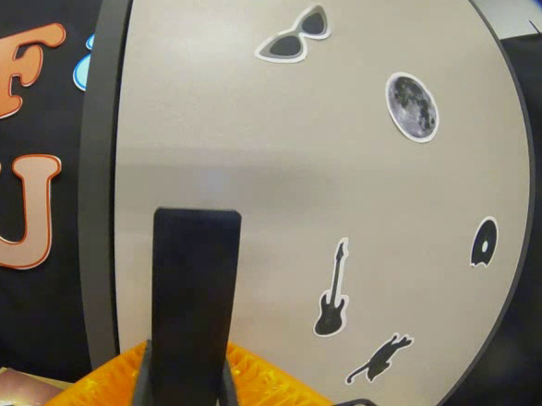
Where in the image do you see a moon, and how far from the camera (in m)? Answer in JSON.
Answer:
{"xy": [412, 107], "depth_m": 0.150}

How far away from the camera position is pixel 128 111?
110mm

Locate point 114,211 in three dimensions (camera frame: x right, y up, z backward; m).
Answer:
(-0.064, -0.004, -0.112)

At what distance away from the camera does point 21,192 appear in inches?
17.42

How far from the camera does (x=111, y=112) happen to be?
106mm

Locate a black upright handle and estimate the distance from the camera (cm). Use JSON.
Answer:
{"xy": [195, 317], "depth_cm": 9.7}

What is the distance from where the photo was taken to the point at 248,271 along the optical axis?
0.13m

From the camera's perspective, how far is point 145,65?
11.1cm

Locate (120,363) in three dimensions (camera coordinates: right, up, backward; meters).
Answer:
(-0.057, -0.076, -0.095)

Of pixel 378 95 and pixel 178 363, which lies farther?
pixel 378 95

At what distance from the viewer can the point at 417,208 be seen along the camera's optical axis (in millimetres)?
155

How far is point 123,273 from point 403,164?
150mm

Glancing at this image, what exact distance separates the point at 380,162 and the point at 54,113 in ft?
1.94

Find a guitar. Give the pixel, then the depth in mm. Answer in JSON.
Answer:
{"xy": [330, 300], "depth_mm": 146}

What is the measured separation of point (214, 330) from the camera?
0.10m

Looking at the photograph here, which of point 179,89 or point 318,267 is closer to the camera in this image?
point 179,89

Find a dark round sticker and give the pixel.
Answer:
[484,242]

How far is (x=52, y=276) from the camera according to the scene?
0.47 meters

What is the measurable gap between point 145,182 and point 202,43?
78 millimetres

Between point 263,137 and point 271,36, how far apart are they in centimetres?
6.0

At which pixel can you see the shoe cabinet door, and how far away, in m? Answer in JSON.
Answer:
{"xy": [224, 114], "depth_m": 0.123}

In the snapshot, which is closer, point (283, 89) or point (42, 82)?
point (283, 89)
